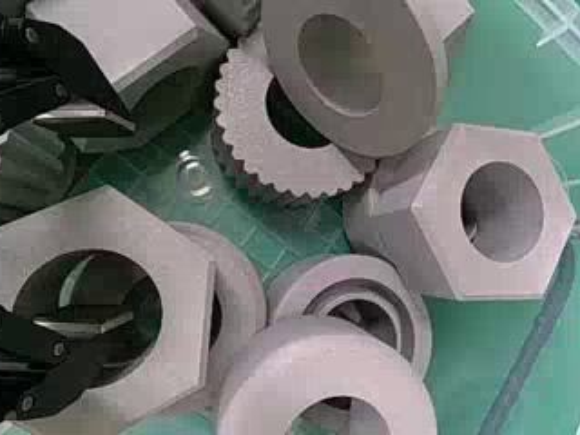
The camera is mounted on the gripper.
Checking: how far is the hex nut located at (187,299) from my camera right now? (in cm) Around 15.0 cm.
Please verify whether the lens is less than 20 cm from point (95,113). Yes.
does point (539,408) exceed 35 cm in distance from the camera No.
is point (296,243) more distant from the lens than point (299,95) Yes.
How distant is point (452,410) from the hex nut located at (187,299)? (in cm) Around 15.3 cm.
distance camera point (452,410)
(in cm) Around 20.2 cm.
